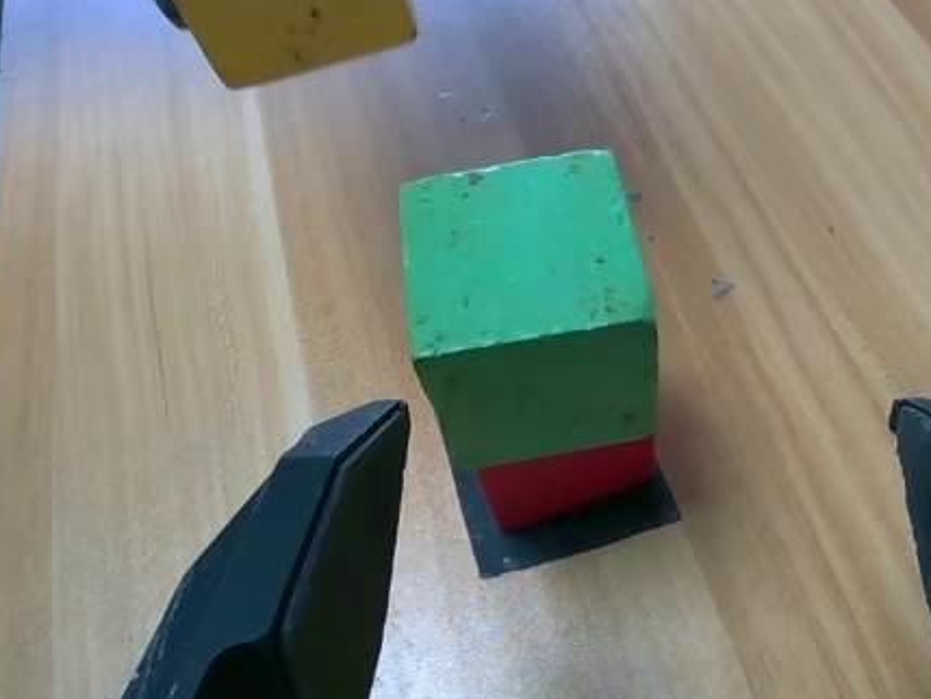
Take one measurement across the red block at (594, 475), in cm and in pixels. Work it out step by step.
Real size ≈ 3.9 cm
Edge pixels: (489, 502), (655, 461)
Size in pixels = sqrt((655 - 489)^2 + (502 - 461)^2) = 171 px
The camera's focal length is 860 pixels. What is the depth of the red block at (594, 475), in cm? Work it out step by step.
Distance = focal length * real size / size in pixels = 860 * 3.9 / 171 = 19.6 cm
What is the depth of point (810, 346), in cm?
21.8
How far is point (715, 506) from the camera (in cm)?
19.7
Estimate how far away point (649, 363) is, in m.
0.14
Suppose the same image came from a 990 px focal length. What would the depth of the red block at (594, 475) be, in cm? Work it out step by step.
Distance = focal length * real size / size in pixels = 990 * 3.9 / 171 = 22.6 cm
